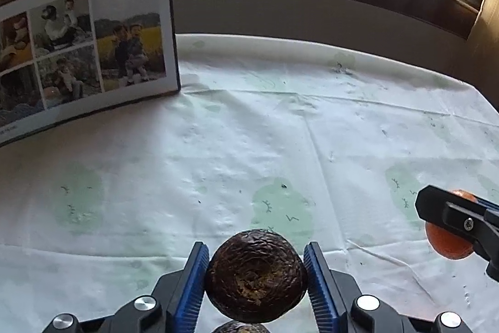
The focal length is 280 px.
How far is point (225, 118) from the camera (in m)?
0.27
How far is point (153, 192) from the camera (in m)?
0.20
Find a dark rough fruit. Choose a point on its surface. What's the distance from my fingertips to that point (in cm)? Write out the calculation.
Where the fingertips would meet: pixel (254, 254), depth ≈ 13.1 cm
Dark rough fruit: pixel (255, 275), depth ≈ 10.4 cm
Forward = object depth - fingertip depth = 10.4 - 13.1 = -2.7 cm
Right of the fingertips ≈ 0.1 cm
Down from the fingertips ≈ 0.2 cm
Distance = sqrt(forward^2 + right^2 + down^2) = sqrt((-2.7)^2 + 0.1^2 + 0.2^2) = 2.7 cm
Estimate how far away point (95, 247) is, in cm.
16.4
